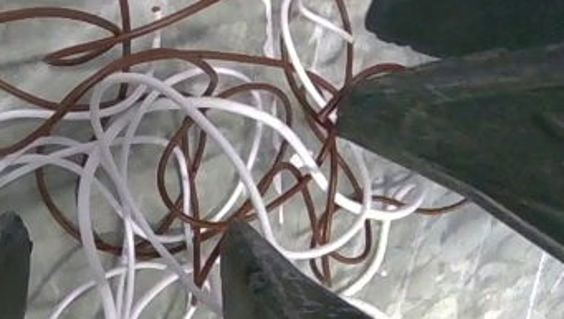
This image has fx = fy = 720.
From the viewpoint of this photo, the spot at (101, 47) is 184 millimetres away.
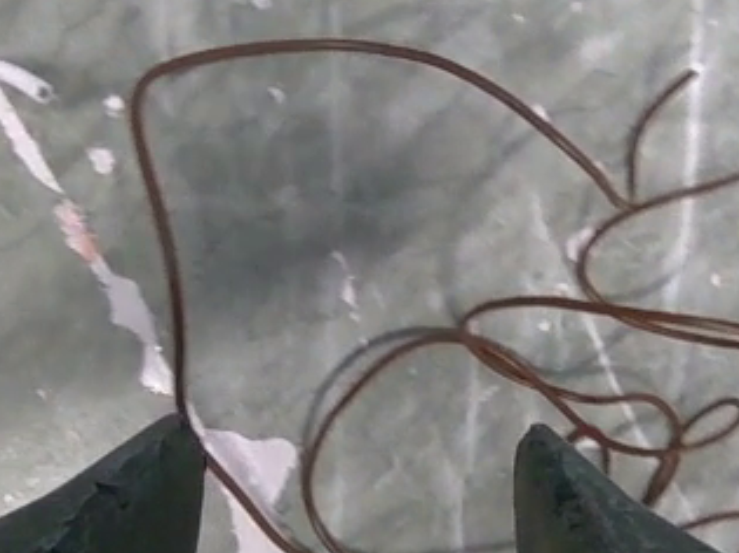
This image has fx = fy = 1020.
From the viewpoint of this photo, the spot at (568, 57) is 192 millimetres away.
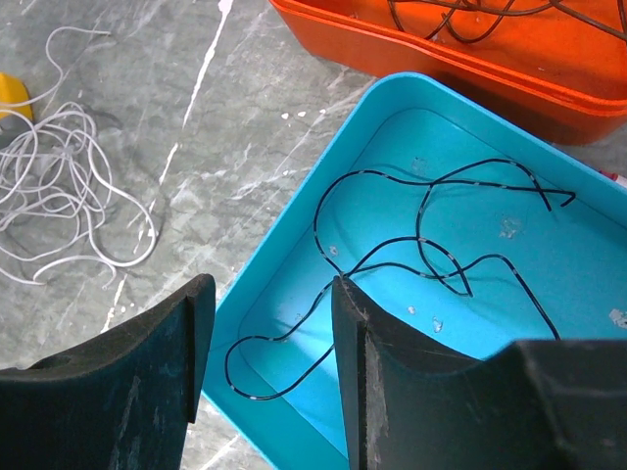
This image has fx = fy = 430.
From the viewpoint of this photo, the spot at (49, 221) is 320 millimetres away.
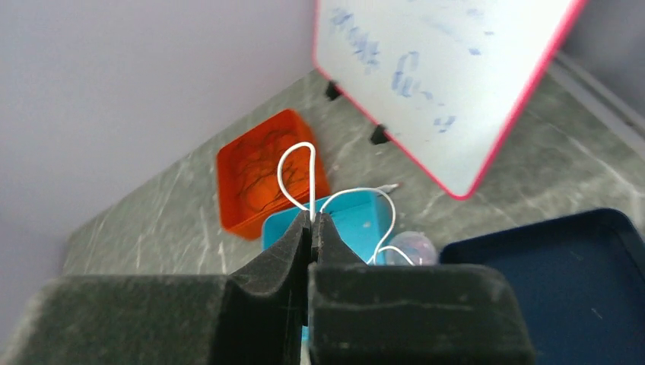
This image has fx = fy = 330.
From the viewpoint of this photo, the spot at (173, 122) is 712 millimetres away.
